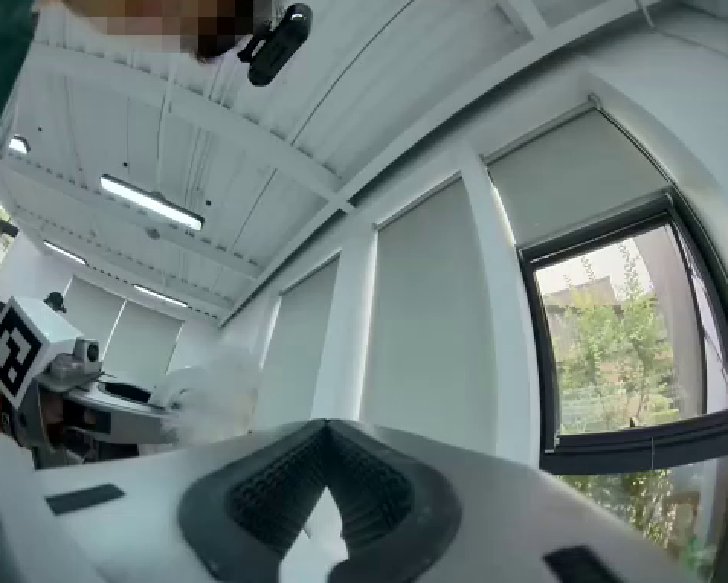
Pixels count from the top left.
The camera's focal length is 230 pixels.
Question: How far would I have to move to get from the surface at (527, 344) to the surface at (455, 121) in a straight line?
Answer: 4 ft

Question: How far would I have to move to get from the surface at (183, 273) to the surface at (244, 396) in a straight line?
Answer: 14 ft

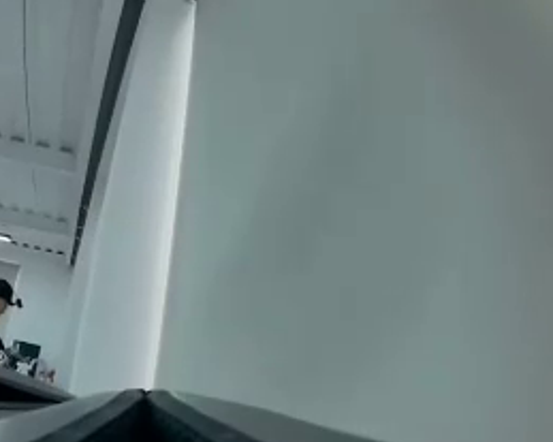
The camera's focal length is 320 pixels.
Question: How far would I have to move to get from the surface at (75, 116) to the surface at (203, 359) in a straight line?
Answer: 7 ft

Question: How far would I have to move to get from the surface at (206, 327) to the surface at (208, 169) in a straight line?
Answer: 1 ft

